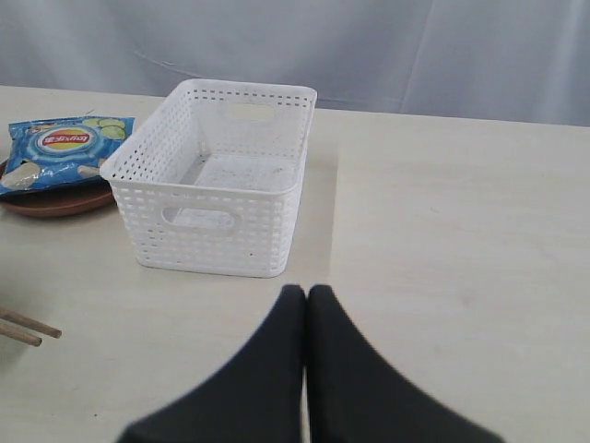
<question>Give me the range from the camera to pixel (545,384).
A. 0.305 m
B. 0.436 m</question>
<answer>A</answer>
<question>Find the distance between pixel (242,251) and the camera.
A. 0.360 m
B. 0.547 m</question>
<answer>A</answer>
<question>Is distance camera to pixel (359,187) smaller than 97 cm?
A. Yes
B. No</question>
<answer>A</answer>
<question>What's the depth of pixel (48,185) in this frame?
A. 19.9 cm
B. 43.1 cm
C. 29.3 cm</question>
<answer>B</answer>
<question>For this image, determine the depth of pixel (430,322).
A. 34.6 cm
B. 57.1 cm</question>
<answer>A</answer>
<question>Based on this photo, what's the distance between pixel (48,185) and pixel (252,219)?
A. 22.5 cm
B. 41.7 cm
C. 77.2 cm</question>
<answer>A</answer>
